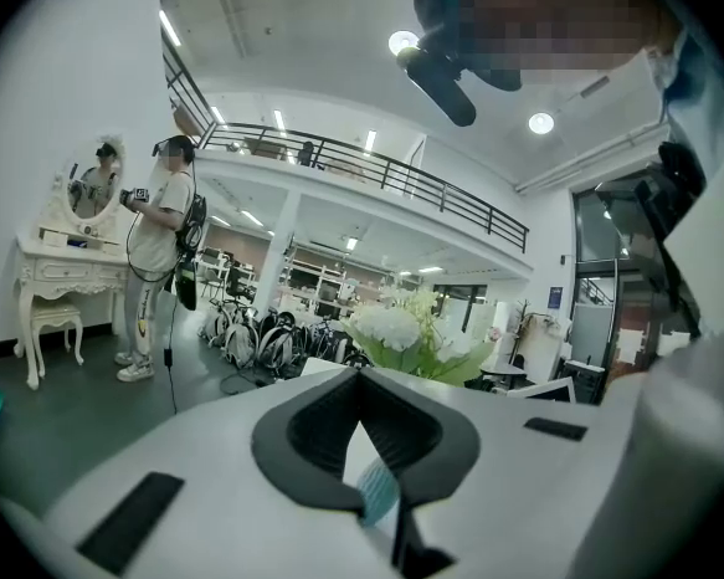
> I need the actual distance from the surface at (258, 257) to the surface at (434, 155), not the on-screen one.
6.69 m
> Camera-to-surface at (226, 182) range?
2.84 m
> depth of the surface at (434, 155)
3.30 m
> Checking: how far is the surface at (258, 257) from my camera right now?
6.65 m
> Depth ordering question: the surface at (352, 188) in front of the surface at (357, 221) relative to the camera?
yes
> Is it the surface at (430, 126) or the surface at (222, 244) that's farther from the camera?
the surface at (222, 244)
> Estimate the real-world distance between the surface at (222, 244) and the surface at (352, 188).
6.53 m
